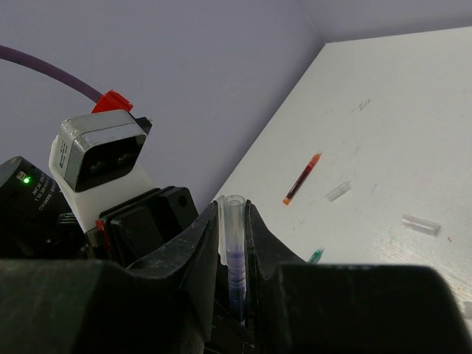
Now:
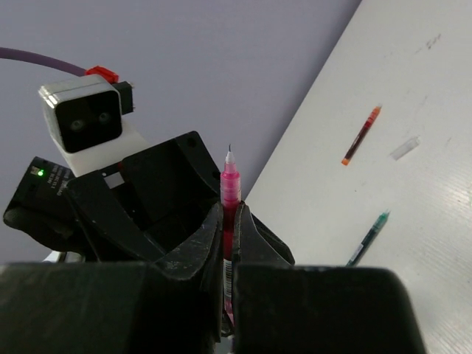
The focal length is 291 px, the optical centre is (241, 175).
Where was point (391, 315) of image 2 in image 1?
on the gripper
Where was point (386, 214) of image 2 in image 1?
[320, 252]
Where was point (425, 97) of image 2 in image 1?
[357, 149]
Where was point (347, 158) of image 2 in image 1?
[288, 198]
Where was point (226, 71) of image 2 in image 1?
[182, 105]
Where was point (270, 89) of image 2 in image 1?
[223, 129]
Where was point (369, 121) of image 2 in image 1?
[310, 165]
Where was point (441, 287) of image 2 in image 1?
hidden
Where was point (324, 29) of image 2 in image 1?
[276, 83]
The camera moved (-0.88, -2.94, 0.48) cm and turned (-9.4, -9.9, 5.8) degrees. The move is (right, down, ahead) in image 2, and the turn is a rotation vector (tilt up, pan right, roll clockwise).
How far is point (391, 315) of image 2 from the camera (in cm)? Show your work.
Match in image 1: it moves with the camera, so can't triangulate
Estimated depth ≈ 3.1 cm
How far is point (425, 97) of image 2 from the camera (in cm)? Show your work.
Match in image 1: (357, 149)
Lens distortion: small
Corrected for the turn = (357, 149) rotated by (9.4, 9.9, -5.8) degrees = (419, 79)
Disparity in y = 79 − 97 = -18 px
Pixels from centre = 79 − 175 = -96 px
Depth = (focal length × move down − pixels from centre × move ahead) / disparity = (291 × (-2.94) − (-96) × 0.48) / (-18) = (-855.54 − (-46.08)) / (-18) = -809.46 / (-18) = 45.0 cm
